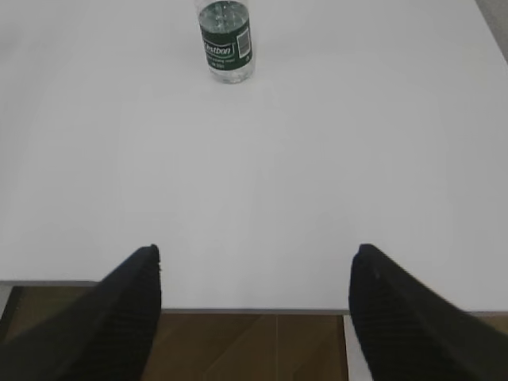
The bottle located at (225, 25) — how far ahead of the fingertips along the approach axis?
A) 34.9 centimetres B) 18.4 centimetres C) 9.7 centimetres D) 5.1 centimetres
A)
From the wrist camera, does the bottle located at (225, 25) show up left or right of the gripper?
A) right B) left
B)
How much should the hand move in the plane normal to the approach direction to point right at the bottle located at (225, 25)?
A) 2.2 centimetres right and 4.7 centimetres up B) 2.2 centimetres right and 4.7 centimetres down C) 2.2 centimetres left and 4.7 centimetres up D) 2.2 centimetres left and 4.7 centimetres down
C)
